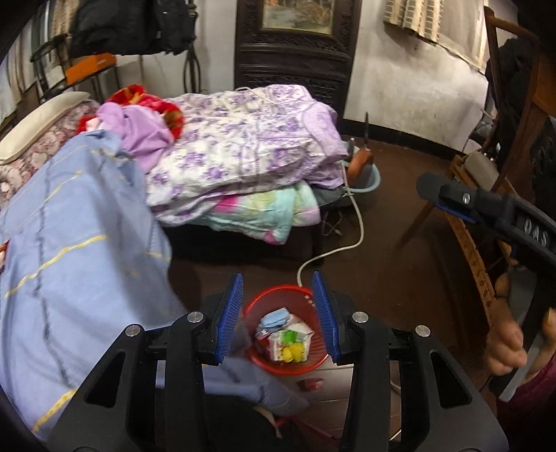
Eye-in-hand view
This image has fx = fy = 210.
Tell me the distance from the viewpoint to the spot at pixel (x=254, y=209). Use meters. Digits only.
0.467

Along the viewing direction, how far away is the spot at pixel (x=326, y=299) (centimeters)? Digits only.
9.5

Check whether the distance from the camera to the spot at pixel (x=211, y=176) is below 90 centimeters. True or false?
True

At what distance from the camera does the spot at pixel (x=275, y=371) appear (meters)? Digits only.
0.352

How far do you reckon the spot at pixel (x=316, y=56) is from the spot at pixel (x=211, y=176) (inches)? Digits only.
34.5

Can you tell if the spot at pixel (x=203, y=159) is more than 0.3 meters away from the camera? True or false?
True

